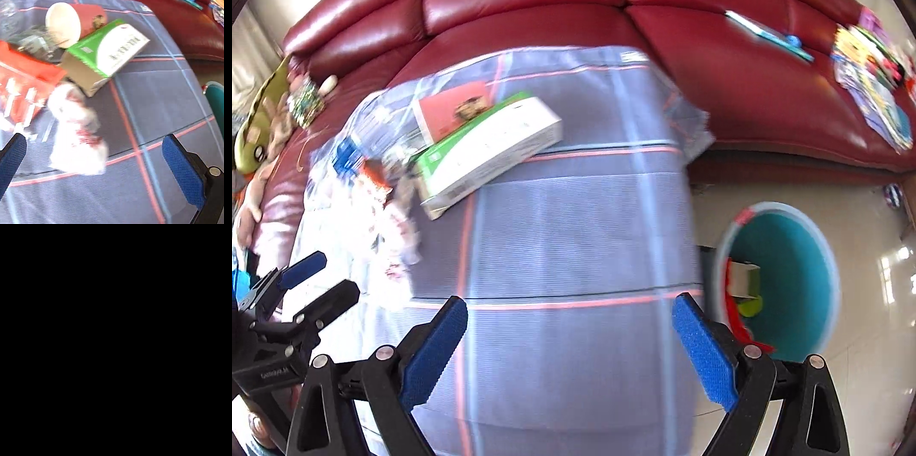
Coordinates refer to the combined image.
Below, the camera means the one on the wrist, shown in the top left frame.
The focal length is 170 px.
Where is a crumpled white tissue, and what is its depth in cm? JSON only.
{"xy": [78, 130], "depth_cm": 17.2}
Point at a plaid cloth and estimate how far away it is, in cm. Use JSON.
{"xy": [70, 199], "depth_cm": 15.5}
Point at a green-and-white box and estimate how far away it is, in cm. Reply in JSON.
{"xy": [109, 50], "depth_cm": 24.3}
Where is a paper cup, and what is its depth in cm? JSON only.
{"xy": [67, 23], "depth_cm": 23.3}
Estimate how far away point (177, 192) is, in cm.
18.4
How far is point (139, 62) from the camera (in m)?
0.299
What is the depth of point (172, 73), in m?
0.309
